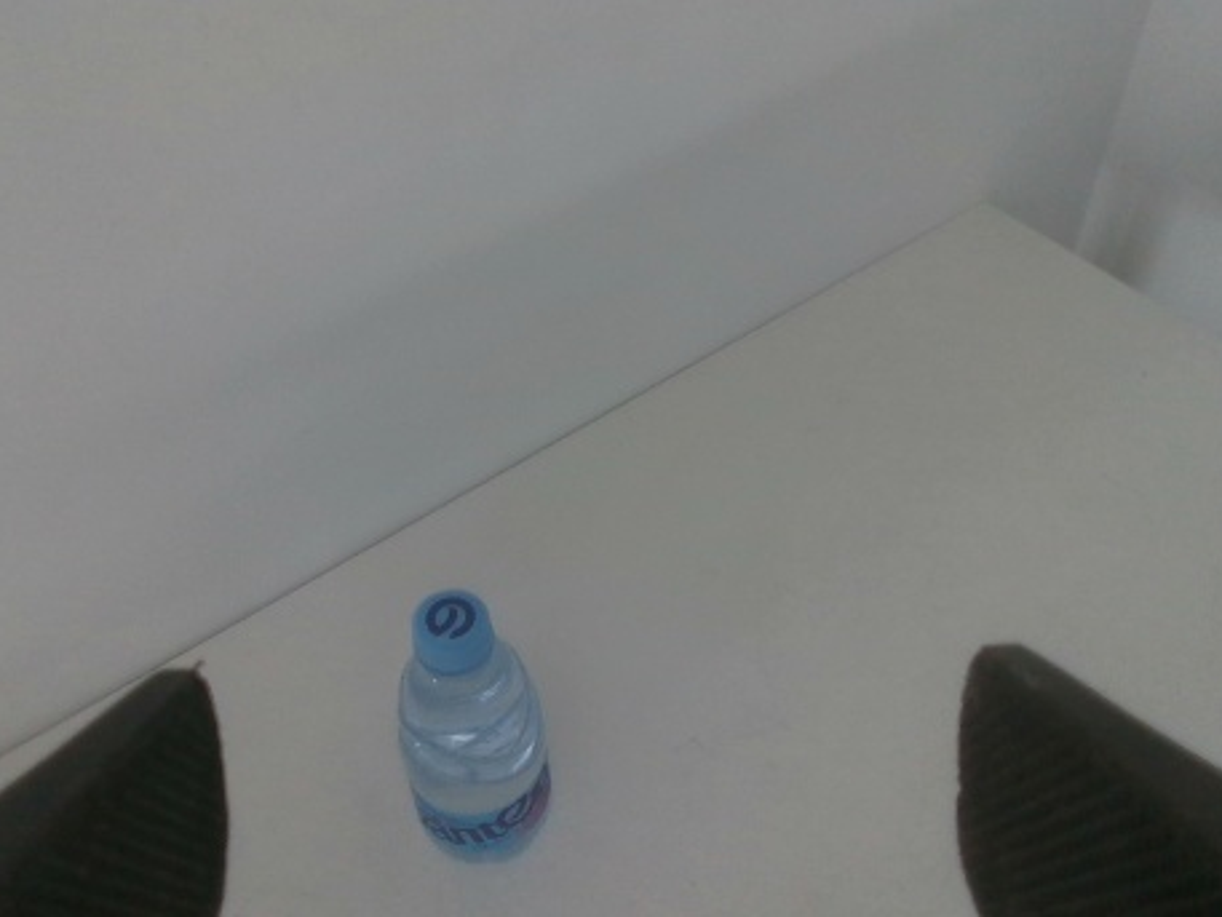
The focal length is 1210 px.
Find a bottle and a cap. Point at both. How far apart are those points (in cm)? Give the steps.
Bottle: pixel (471, 725), depth ≈ 50.0 cm
Cap: pixel (453, 621), depth ≈ 48.9 cm
Difference across the image ≈ 4.5 cm
Depth difference = 50.0 − 48.9 = 1.1 cm
Distance = √(difference across the image² + depth difference²) = √(4.5² + 1.1²) = 4.6 cm
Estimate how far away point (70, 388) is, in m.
0.53
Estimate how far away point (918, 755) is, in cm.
62.0
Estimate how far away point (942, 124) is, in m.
0.82
